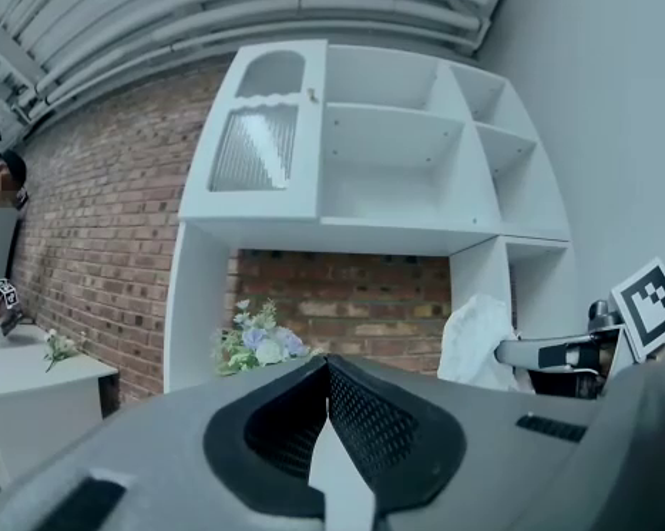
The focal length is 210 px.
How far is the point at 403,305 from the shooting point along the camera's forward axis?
667mm

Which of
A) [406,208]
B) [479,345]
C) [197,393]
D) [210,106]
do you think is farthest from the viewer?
[210,106]

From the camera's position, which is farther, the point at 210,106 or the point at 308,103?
the point at 210,106

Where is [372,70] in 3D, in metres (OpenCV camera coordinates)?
(0.147, -0.654, 0.561)

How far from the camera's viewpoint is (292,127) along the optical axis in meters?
0.413

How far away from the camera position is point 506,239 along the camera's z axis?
406 mm

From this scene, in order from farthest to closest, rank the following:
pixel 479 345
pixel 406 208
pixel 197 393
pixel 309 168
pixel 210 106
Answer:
pixel 210 106, pixel 406 208, pixel 309 168, pixel 479 345, pixel 197 393

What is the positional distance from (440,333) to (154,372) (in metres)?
1.002

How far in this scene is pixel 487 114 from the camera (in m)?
0.648

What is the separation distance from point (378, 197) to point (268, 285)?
0.448 meters

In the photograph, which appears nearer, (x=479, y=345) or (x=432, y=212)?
(x=479, y=345)

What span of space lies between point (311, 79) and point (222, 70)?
0.903 m

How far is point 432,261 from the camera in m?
0.692

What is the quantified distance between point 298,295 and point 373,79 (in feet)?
2.585

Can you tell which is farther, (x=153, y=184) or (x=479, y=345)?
(x=153, y=184)

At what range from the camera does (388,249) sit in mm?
578

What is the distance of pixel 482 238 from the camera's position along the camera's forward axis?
442mm

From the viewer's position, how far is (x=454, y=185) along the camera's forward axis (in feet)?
1.782

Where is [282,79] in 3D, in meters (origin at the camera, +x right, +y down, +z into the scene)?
(-0.125, -0.494, 0.442)

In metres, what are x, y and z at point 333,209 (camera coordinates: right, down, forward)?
(0.006, -0.170, 0.644)

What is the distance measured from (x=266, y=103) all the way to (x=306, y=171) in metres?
0.234

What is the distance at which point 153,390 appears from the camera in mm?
584

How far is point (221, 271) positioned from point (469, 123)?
2.580 feet
